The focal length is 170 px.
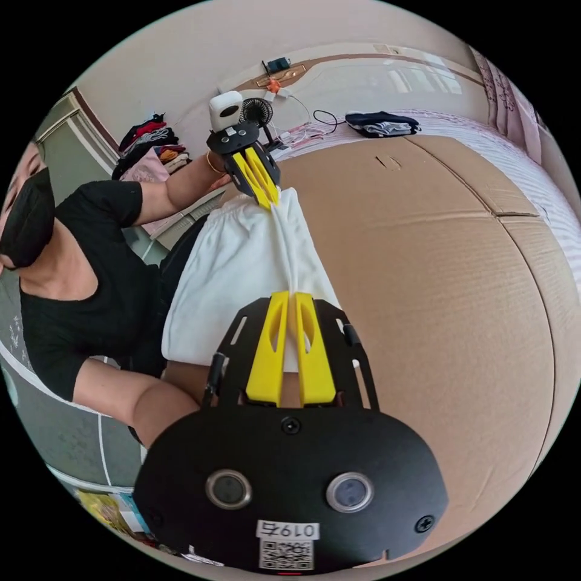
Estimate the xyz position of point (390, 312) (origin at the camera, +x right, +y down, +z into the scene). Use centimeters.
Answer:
(14.6, 2.5, 22.5)

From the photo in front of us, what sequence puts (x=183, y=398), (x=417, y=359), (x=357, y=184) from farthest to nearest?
1. (x=357, y=184)
2. (x=183, y=398)
3. (x=417, y=359)

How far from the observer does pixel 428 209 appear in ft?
0.90

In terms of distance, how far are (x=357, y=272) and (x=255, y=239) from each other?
0.21 m

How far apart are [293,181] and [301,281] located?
0.42m

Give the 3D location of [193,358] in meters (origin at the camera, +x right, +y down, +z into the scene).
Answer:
(-0.201, 0.128, 0.297)

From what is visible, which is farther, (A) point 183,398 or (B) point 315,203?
(B) point 315,203

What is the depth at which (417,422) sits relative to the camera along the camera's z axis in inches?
5.64

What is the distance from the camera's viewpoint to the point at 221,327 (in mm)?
283

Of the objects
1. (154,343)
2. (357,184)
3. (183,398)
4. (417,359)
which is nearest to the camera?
(417,359)

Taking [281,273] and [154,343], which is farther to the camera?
[154,343]

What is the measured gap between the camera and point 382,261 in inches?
10.45

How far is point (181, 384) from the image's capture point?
327 mm

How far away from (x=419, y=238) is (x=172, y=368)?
0.64 metres

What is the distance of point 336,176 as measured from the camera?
43.6cm

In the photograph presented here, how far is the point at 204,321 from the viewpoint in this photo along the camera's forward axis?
30.3cm

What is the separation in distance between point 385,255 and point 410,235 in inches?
2.97

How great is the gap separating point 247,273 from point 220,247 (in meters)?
0.13

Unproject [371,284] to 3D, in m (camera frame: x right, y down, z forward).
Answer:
(0.130, -0.018, 0.255)

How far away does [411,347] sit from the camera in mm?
192

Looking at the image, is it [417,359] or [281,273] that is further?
[281,273]

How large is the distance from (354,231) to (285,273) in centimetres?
17.1

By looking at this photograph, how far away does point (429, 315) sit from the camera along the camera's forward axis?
7.81 inches
